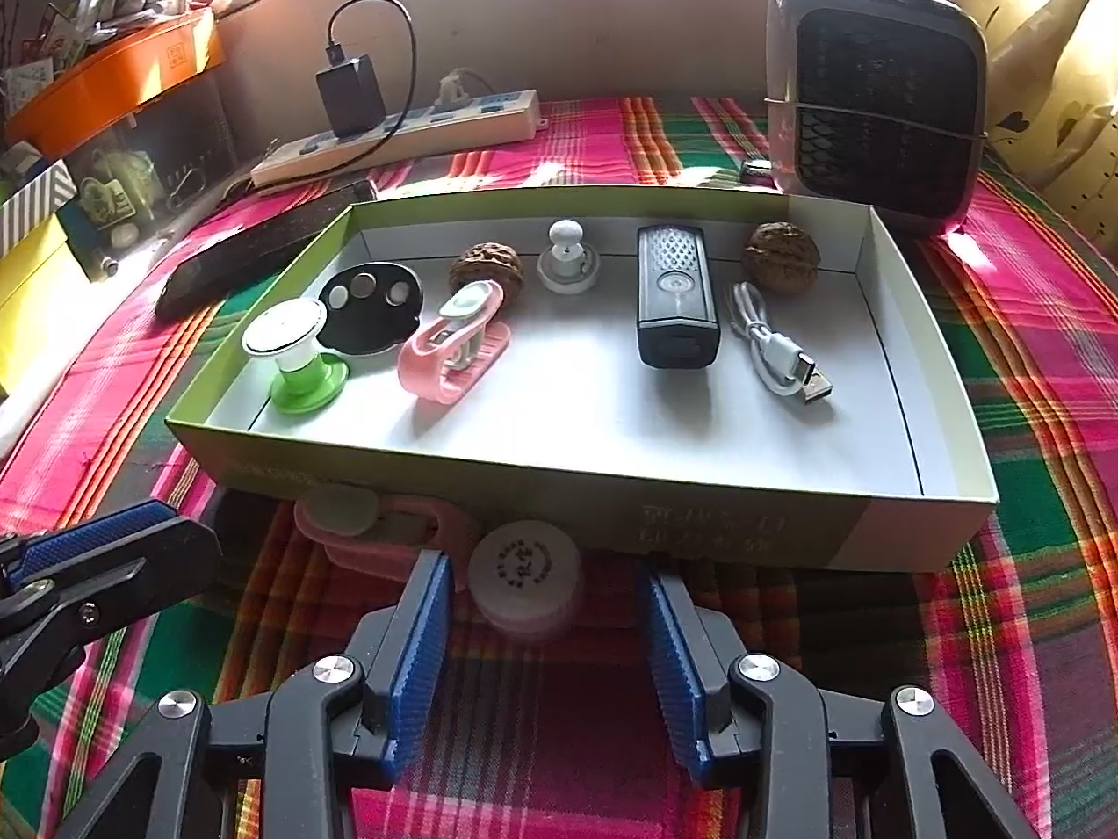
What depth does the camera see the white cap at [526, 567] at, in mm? 121 mm.
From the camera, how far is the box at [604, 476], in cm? 11.1 cm.
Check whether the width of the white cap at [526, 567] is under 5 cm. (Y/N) Y.
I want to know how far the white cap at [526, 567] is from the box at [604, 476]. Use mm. 29 mm.
